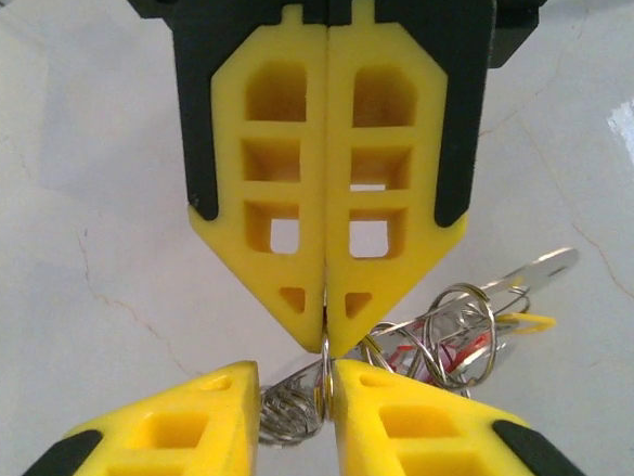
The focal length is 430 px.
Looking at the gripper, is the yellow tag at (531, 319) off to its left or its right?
Right.

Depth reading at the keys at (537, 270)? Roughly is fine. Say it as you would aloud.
Twenty-four centimetres.

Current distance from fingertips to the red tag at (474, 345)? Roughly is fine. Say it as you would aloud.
Nineteen centimetres.

